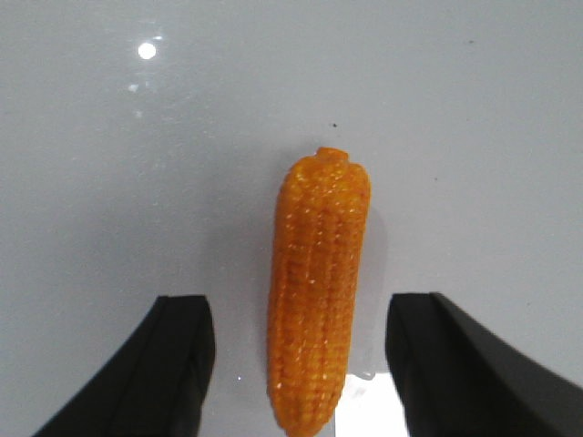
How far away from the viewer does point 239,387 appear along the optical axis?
0.237 m

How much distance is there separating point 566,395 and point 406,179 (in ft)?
0.622

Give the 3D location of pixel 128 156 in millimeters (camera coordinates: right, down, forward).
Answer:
(-90, -29, 254)

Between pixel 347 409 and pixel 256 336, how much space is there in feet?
0.198

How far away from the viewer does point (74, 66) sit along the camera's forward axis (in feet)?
0.859

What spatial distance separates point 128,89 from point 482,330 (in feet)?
0.765

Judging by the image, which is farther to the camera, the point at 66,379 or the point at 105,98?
the point at 105,98

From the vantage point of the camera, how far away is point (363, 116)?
0.259 m

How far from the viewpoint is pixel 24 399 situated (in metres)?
0.235

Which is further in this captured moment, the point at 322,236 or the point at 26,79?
the point at 26,79

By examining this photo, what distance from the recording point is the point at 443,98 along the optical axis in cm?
26.1

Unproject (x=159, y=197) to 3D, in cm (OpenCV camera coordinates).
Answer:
(-7.2, -0.6, 25.1)

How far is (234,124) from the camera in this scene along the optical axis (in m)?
0.258

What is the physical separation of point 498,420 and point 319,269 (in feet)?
0.438

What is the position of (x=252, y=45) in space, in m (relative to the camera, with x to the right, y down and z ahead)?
(-0.021, -0.095, 0.265)

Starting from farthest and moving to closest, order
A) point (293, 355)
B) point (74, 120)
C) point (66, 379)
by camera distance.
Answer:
point (74, 120) > point (66, 379) > point (293, 355)

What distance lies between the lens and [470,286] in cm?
24.6

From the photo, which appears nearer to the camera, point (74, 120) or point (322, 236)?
point (322, 236)

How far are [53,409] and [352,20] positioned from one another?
0.889ft

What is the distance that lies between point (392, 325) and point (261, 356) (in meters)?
0.145

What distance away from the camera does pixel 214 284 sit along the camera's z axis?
0.245 m

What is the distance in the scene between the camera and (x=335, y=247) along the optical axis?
0.685 feet

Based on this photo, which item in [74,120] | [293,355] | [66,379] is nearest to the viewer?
[293,355]
